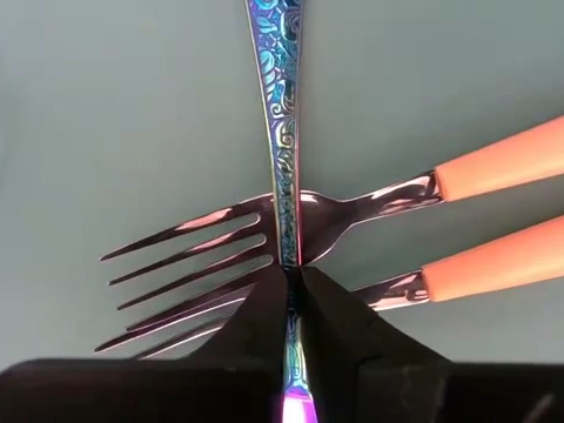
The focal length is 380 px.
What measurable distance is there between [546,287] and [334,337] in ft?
0.232

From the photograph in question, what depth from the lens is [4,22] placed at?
3.67 inches

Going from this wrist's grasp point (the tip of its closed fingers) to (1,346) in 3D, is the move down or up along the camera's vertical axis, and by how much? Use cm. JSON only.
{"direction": "down", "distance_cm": 1.9}

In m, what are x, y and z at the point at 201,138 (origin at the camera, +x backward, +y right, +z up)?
(-0.098, -0.021, 0.019)

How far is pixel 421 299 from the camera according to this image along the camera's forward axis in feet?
0.340

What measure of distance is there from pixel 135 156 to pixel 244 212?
33 mm

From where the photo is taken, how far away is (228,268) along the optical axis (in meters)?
0.099

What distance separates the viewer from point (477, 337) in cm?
10.6

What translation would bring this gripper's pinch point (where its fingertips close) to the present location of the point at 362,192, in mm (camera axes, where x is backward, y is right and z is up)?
(10, 18, 25)

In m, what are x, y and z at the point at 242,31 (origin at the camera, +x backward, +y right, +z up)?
(-0.095, -0.010, 0.045)

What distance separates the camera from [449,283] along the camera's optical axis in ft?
0.333

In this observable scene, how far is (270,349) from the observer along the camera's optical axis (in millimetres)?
60

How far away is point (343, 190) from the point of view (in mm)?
100

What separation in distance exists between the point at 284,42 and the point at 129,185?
54mm

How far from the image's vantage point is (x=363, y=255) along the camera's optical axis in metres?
0.101

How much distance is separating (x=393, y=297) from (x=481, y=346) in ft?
0.095

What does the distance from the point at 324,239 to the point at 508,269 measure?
4.6cm

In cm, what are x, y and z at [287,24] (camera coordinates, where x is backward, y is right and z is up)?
(-9.3, 0.1, 4.6)

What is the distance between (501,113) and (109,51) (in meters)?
0.101

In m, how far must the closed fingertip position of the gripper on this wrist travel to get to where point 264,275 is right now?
0.015

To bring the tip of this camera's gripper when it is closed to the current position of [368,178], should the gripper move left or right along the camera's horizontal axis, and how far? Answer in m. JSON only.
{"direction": "right", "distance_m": 0.020}

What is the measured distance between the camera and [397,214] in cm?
10.1
